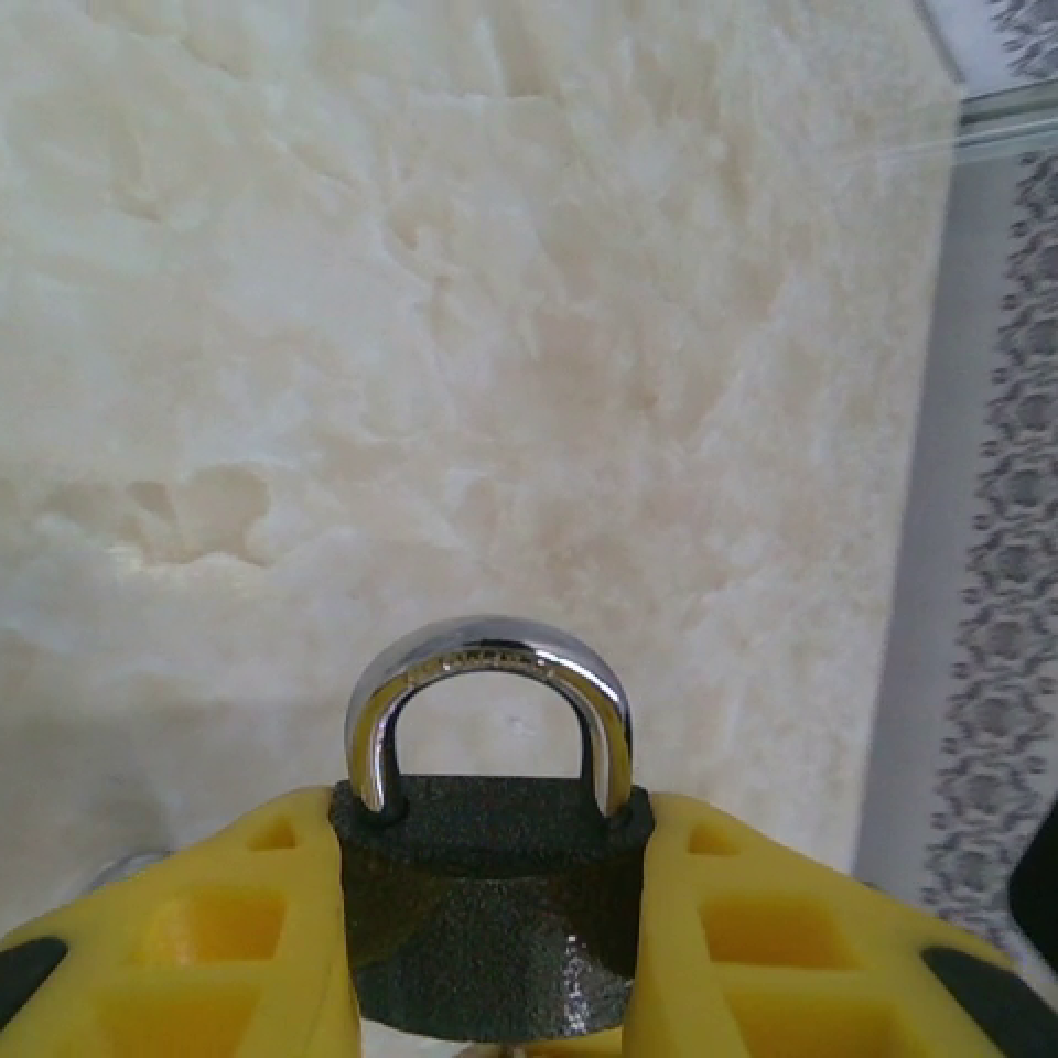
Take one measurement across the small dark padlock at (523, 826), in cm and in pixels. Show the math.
Actual size: about 3.1 cm
Endpoints: (341, 850), (650, 810)
Size in pixels = sqrt((650 - 341)^2 + (850 - 810)^2) = 312 px
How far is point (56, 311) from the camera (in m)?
0.197
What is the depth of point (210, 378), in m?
0.227
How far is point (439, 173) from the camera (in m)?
0.280
